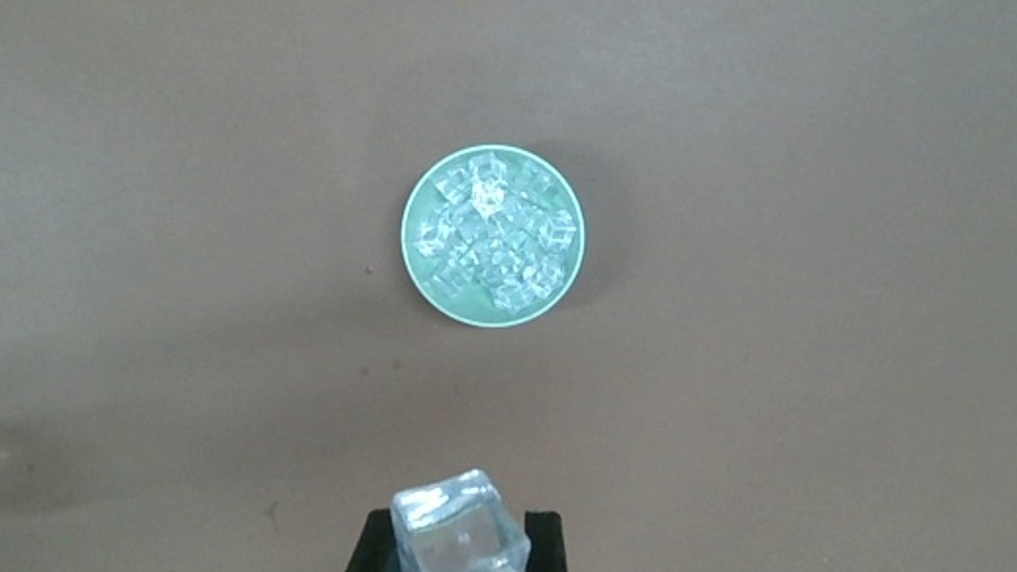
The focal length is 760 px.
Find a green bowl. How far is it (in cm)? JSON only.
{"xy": [473, 306], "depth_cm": 58.1}
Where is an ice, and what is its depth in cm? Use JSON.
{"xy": [463, 551], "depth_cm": 14.5}
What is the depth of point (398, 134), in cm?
59.7
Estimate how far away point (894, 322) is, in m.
0.61
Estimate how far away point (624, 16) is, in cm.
58.0
